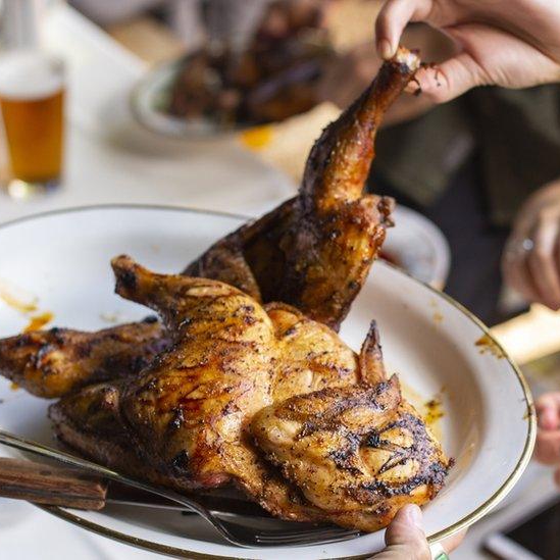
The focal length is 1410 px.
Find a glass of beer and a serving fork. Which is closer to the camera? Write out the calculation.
Glass of beer: pixel (31, 117), depth ~ 125.6 cm
Serving fork: pixel (214, 519), depth ~ 69.8 cm
Comparison: 69.8 < 125.6
Answer: serving fork
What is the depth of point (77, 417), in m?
0.741
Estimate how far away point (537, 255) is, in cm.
110.0
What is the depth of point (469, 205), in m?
1.571
